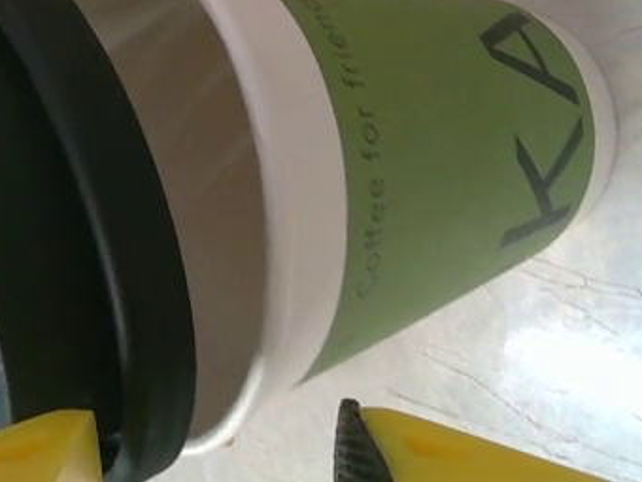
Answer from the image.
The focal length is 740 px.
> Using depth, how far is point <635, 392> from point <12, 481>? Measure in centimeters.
15.4 centimeters
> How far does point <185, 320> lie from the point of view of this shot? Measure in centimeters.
8.8 centimeters
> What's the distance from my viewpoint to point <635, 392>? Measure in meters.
0.187 meters
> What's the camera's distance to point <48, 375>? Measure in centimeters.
8.7 centimeters
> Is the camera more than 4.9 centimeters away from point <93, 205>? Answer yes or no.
yes
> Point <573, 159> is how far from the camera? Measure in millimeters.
155 millimeters
